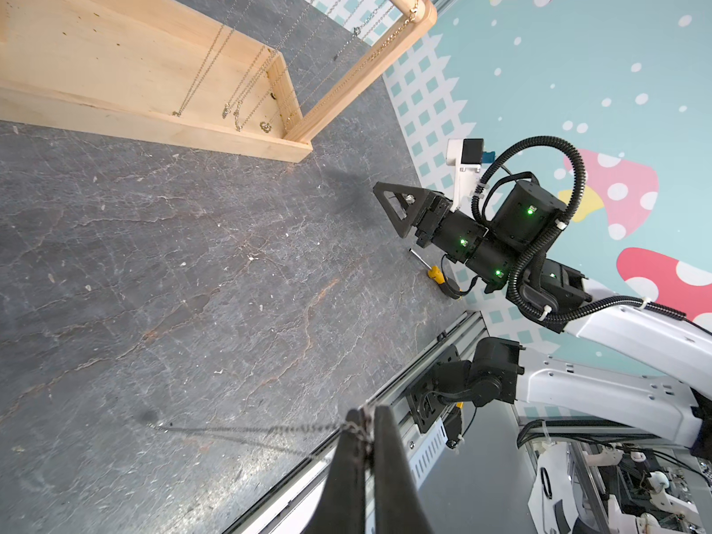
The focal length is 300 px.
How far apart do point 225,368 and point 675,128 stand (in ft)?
2.68

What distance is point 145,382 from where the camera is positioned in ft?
0.82

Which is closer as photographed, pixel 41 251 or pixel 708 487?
pixel 41 251

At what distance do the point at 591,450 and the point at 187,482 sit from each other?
1.27m

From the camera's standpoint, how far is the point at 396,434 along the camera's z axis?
0.08 meters

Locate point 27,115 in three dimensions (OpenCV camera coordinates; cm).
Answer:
(-25.4, -11.0, 23.6)

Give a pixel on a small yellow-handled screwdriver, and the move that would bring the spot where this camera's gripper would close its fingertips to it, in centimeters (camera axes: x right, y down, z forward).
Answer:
(435,274), offset (16.9, -3.3, 54.1)

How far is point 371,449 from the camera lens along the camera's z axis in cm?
7.9

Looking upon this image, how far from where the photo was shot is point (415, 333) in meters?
0.55

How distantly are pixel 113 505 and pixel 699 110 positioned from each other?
3.043 feet

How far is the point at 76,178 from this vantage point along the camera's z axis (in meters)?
0.26

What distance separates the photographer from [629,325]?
13.28 inches

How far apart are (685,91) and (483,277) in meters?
0.53

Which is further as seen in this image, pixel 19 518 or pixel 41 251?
pixel 41 251

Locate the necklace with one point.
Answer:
(299, 428)

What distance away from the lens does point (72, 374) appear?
8.73 inches

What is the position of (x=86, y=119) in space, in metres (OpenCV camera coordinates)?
(-0.228, -0.118, 0.256)

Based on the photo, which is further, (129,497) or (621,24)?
(621,24)

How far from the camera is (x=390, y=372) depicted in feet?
1.53
